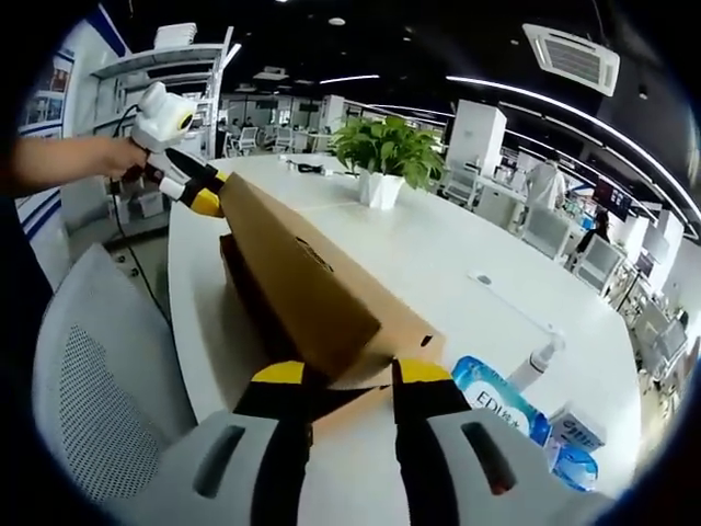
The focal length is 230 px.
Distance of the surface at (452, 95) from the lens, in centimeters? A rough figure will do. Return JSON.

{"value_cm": 418}

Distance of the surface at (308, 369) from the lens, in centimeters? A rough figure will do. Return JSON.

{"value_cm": 10}

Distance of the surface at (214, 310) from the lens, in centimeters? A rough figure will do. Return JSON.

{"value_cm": 30}

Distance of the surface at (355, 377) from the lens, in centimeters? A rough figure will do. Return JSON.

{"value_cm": 10}

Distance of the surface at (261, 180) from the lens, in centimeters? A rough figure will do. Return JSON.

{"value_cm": 91}

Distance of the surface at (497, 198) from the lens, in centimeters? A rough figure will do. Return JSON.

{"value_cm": 256}

